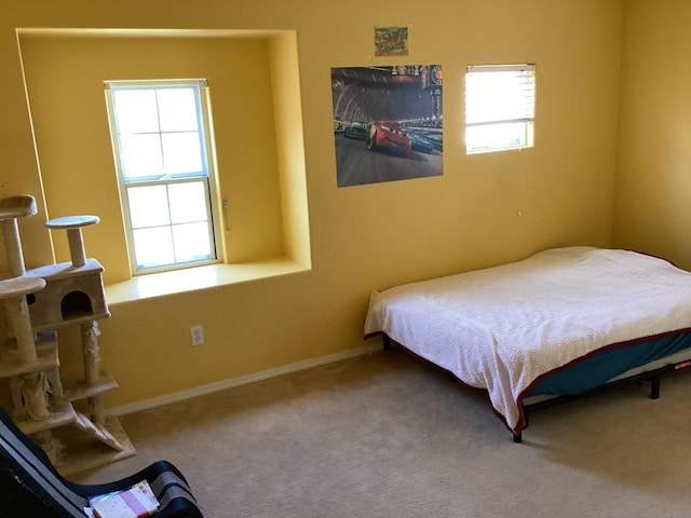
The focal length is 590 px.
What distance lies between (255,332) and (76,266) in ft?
3.54

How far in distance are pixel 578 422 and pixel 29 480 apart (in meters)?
2.34

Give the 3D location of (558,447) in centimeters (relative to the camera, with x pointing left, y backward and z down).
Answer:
(-96, -267, 85)

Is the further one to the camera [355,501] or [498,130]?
[498,130]

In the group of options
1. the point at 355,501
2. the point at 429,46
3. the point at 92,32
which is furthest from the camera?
the point at 429,46

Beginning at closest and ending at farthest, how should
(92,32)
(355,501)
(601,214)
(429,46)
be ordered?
(355,501), (92,32), (429,46), (601,214)

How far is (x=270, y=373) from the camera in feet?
11.6

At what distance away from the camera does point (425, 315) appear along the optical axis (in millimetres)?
3229

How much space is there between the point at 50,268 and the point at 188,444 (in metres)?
1.06

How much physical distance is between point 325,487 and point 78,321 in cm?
134

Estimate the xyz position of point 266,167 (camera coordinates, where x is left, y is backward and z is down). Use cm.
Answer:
(50, -373, -57)

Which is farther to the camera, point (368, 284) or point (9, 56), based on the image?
point (368, 284)

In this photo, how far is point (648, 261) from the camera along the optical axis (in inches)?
148

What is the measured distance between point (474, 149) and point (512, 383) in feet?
6.03

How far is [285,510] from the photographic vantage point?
2.35 metres

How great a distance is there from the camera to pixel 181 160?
11.7 ft

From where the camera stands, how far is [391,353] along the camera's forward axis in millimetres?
3768

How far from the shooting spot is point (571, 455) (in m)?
2.60

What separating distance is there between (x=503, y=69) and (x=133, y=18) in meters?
2.30

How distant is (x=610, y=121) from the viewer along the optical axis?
439 cm

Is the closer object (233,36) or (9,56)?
(9,56)

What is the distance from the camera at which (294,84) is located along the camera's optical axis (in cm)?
334

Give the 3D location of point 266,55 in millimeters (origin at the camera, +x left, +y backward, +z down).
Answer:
(480, -3584, -1231)
